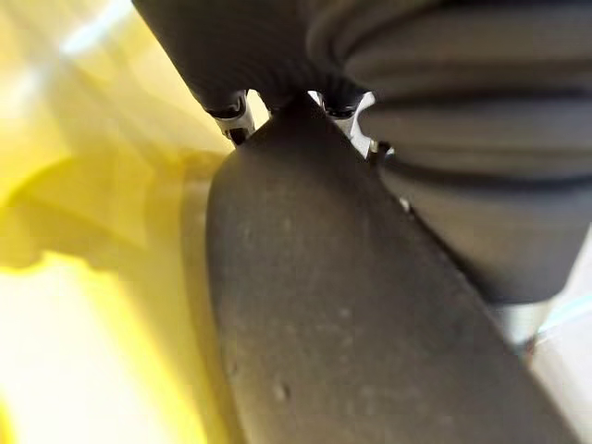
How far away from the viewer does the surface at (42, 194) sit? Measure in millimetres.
91 millimetres.

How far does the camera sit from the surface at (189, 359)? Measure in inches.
3.9 inches.

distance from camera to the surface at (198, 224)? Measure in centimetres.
12.3 centimetres.

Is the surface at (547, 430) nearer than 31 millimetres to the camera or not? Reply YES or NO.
NO.

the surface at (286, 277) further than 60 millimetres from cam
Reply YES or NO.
YES.

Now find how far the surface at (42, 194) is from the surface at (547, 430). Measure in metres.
0.135 metres.

